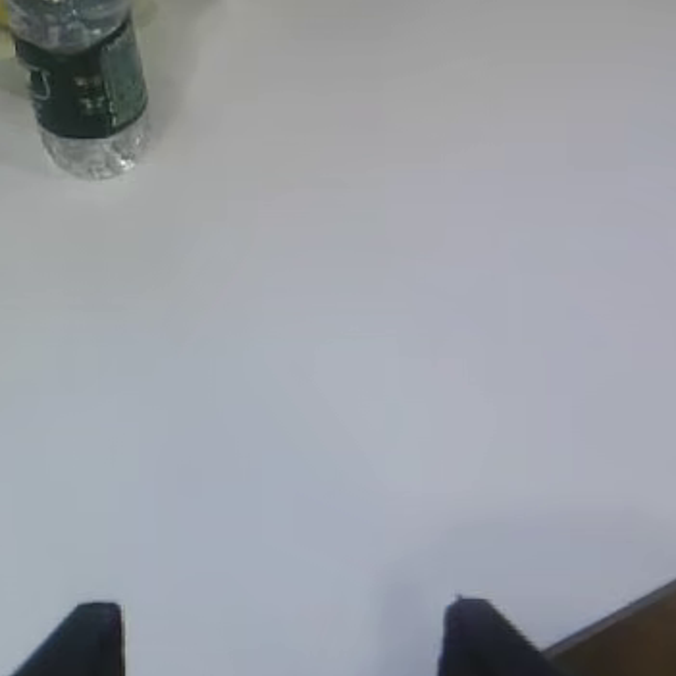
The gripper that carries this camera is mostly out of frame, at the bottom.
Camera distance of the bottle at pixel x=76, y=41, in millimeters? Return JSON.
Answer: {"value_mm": 445}
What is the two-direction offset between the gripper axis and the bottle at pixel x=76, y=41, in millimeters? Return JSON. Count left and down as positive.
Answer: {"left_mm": 92, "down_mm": -78}
